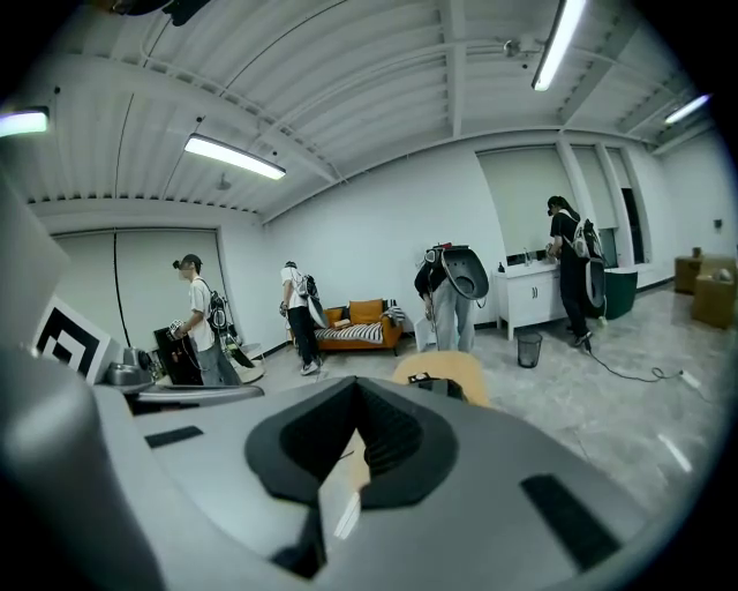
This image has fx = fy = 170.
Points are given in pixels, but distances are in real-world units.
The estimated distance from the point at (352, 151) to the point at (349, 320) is 2.44m.
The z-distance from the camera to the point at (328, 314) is 2.75m.
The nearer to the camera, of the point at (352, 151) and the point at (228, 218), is the point at (352, 151).
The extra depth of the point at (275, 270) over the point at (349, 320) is 0.67m.
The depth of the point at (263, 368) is 2.28m.
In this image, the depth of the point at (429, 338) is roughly 2.09m.
